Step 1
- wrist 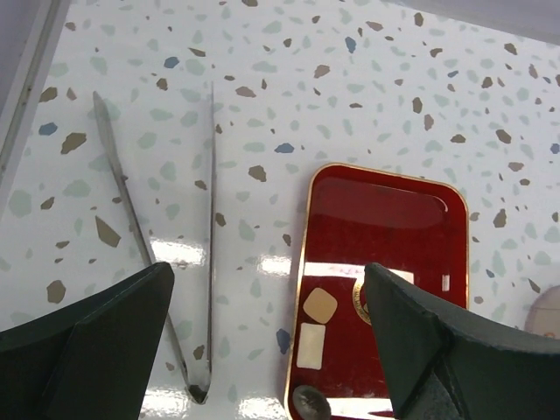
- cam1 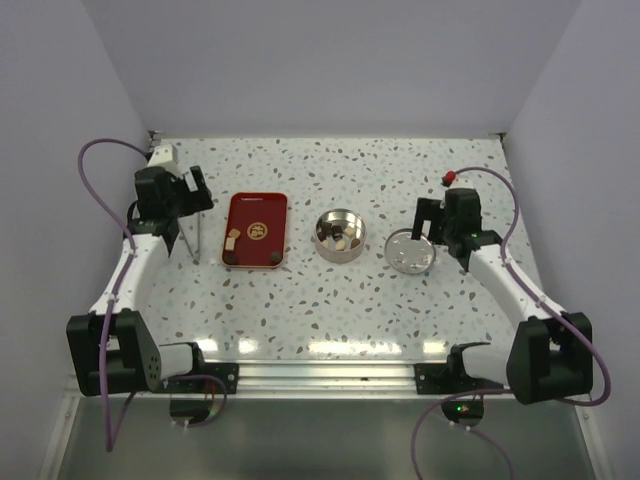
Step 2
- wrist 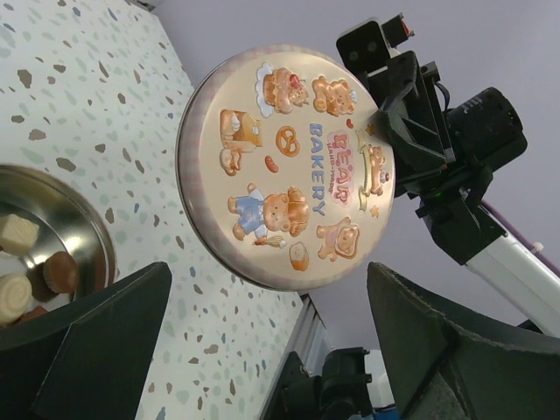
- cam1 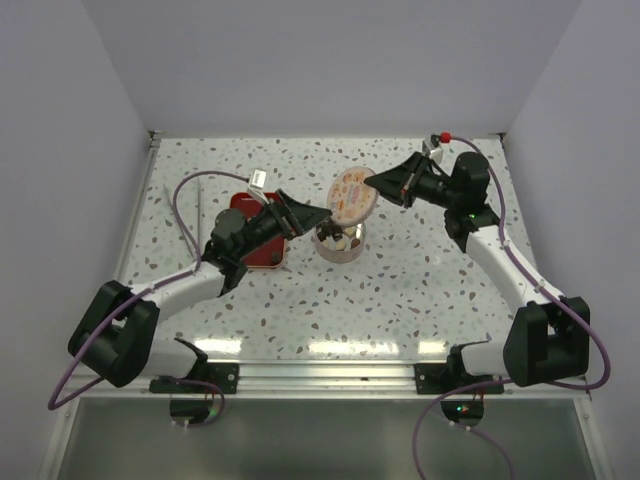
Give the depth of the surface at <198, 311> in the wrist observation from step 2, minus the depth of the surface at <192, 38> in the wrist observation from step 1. 105 mm
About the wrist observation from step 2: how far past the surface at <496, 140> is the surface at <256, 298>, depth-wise approximately 293 mm
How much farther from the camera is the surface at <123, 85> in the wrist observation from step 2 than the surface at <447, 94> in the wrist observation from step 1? 116 mm
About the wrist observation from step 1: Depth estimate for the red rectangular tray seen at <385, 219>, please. approximately 347 mm
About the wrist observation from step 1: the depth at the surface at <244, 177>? approximately 332 mm
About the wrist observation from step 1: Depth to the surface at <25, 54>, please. approximately 328 mm
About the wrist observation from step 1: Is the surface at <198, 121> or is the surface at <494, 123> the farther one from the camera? the surface at <494, 123>
